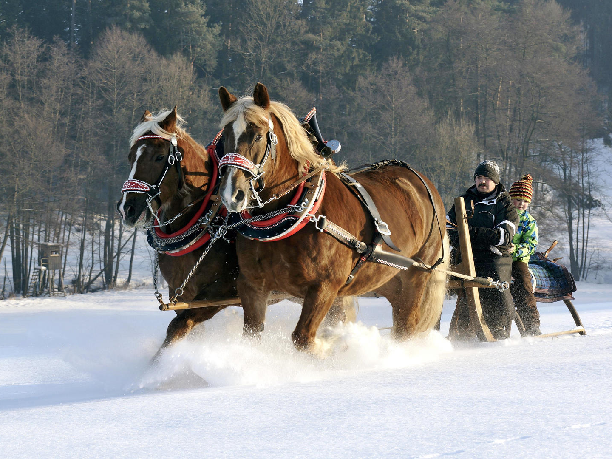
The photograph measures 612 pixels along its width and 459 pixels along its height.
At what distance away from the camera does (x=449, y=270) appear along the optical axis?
9836mm

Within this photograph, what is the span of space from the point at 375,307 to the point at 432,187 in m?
9.77

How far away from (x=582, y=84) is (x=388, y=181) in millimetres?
53366

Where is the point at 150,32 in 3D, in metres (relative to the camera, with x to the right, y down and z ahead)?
(-8.28, -10.45, 62.17)

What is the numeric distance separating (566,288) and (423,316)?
6.76 ft

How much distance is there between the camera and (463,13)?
6575 centimetres

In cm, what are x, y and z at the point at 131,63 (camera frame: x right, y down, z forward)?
(-738, -699, 4933)

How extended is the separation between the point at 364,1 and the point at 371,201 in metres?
63.5

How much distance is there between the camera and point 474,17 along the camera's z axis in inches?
2499

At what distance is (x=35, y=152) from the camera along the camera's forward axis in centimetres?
4372

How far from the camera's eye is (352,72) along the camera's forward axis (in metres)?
63.2

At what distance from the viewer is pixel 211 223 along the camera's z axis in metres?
7.91

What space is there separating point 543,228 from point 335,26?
875 inches

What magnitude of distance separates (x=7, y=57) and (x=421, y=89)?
21264mm

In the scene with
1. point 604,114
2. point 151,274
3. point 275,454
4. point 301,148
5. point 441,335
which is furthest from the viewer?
point 604,114

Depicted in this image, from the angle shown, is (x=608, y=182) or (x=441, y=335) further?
(x=608, y=182)

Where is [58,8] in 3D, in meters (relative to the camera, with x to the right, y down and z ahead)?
(-13.41, -11.94, 63.20)

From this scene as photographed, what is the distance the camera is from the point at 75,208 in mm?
46412

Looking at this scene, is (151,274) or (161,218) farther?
(151,274)

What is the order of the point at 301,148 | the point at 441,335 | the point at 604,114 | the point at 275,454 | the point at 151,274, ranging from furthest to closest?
the point at 604,114
the point at 151,274
the point at 441,335
the point at 301,148
the point at 275,454

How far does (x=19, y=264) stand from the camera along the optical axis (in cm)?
4599

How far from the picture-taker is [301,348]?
6930 millimetres

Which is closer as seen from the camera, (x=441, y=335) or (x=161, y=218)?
(x=161, y=218)
